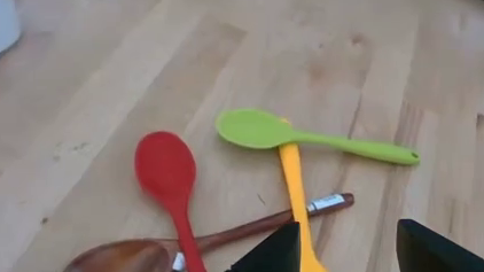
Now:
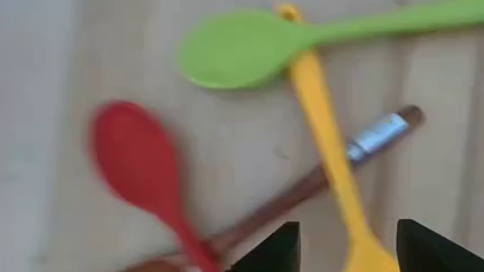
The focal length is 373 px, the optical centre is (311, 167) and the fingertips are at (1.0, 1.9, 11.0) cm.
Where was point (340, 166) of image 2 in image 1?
[301, 210]
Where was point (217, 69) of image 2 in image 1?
[239, 134]
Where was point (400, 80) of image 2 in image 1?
[343, 179]
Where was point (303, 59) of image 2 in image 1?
[291, 147]
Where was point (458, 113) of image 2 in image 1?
[374, 205]
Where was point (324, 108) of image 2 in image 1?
[297, 176]
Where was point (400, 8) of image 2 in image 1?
[350, 140]
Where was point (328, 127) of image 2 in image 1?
[297, 188]
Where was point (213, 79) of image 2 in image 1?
[235, 138]
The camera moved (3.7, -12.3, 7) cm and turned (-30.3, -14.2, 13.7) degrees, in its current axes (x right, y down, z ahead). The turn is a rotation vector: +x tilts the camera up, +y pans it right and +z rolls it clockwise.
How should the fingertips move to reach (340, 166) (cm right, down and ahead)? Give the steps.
In image 1: (301, 210)
Lens distortion: small
Corrected for the turn = (301, 210) rotated by (30.3, 14.2, -13.7) degrees = (385, -9)
Shift in y = -9 − 166 = -175 px
Pixels from centre = -9 − 167 = -176 px
Depth = (focal length × move down − pixels from centre × move ahead) ÷ shift = (373 × (-12.3) − (-176) × 7) ÷ (-175) = (-4587.9 − (-1232)) ÷ (-175) = -3355.9 ÷ (-175) = 19.2 cm
Right of the camera = (x − centre x) × depth ÷ focal length = (340 − 311) × 19.2 ÷ 373 = 1.5 cm
Down from the camera = (y − centre y) × depth ÷ focal length = (166 − 167) × 19.2 ÷ 373 = -0.1 cm
From the fingertips = (right, down, depth) − fingertips = (1.5, -0.1, 19.2) − (1.0, 1.9, 11.0) = (0.5, -2.0, 8.2) cm
Would the fingertips close on that exact spot? no
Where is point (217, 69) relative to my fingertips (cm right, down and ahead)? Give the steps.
In image 1: (239, 134)
Lens distortion: small
Corrected for the turn = (239, 134) rotated by (30.3, 14.2, -13.7) degrees = (295, -81)
Shift in y = -81 − 69 = -150 px
Pixels from centre = -81 − 167 = -248 px
Depth = (focal length × move down − pixels from centre × move ahead) ÷ shift = (373 × (-12.3) − (-248) × 7) ÷ (-150) = (-4587.9 − (-1736)) ÷ (-150) = -2851.9 ÷ (-150) = 19.0 cm
Right of the camera = (x − centre x) × depth ÷ focal length = (217 − 311) × 19.0 ÷ 373 = -4.8 cm
Down from the camera = (y − centre y) × depth ÷ focal length = (69 − 167) × 19.0 ÷ 373 = -5.0 cm
From the fingertips = (right, down, depth) − fingertips = (-4.8, -5.0, 19.0) − (1.0, 1.9, 11.0) = (-5.8, -6.9, 8.0) cm
Would the fingertips close on that exact spot? no
